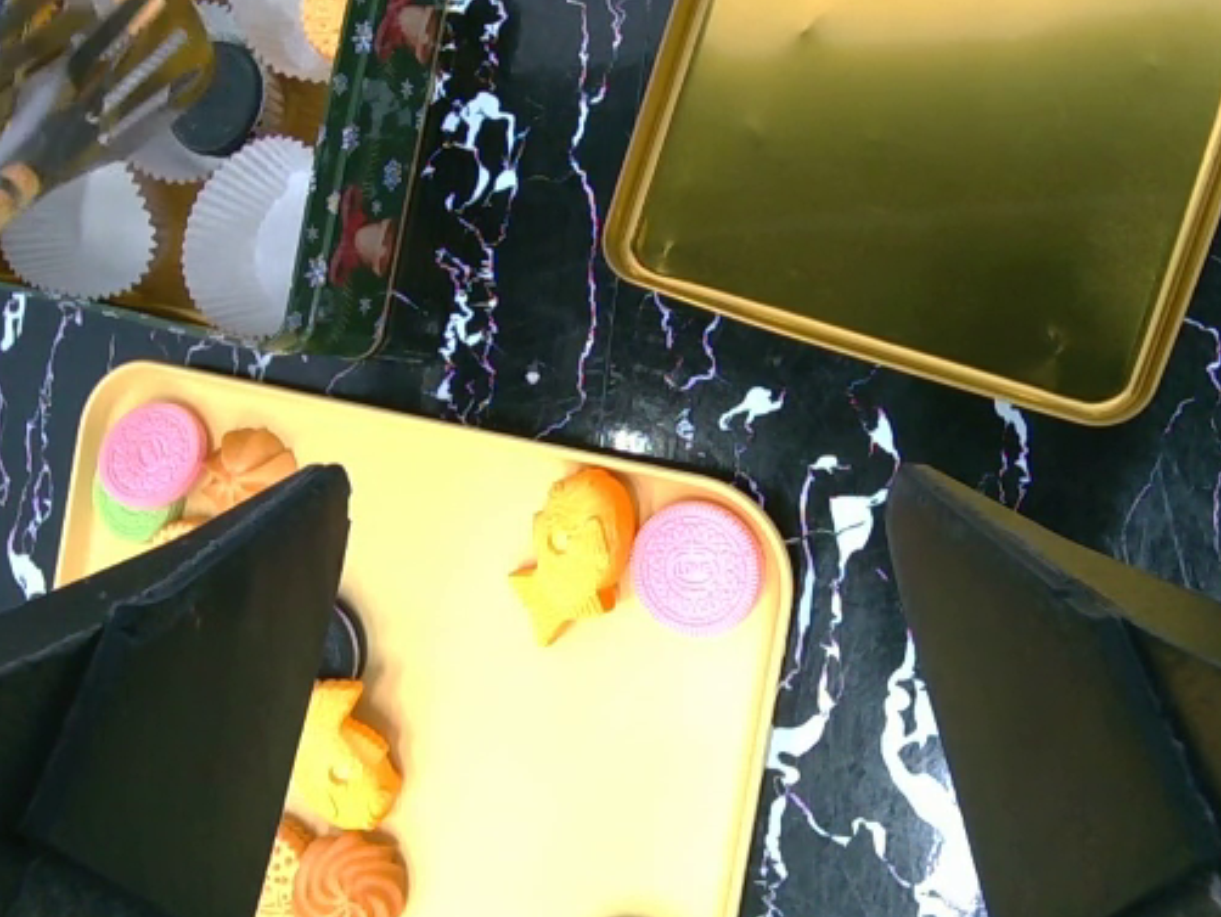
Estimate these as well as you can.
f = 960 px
I need the width of the pink cookie located at column 694, row 555.
4.2 cm
For this image, determine the depth of the gold tin located at column 974, row 27.
29.7 cm
What's the distance to the pink cookie located at column 694, row 555 from the camera position?
31.0 cm
Estimate the distance that separates the yellow tray located at column 580, row 769 and the gold tin located at column 974, row 27.
27.7 cm
